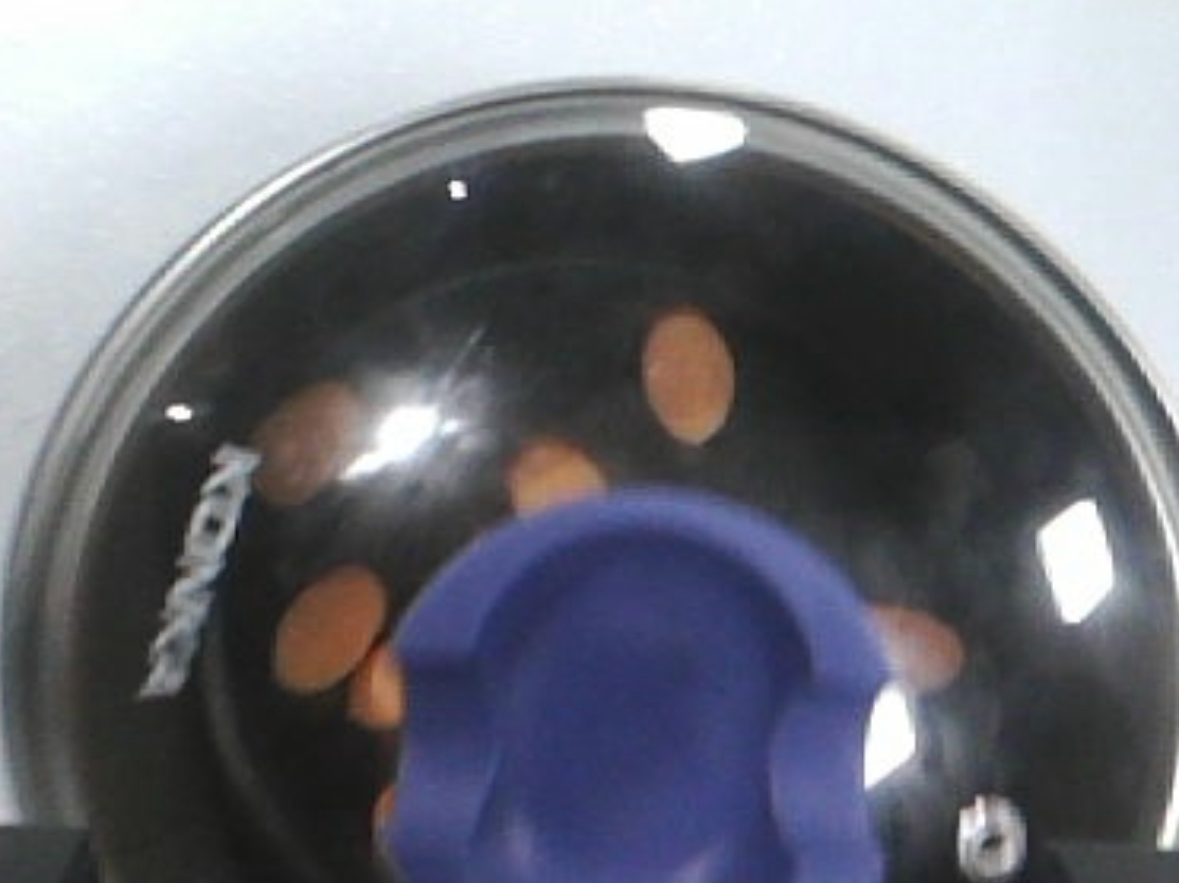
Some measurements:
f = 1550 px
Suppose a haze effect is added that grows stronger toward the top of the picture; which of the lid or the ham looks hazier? the ham
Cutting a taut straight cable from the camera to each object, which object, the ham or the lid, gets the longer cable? the ham
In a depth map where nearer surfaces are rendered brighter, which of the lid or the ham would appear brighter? the lid
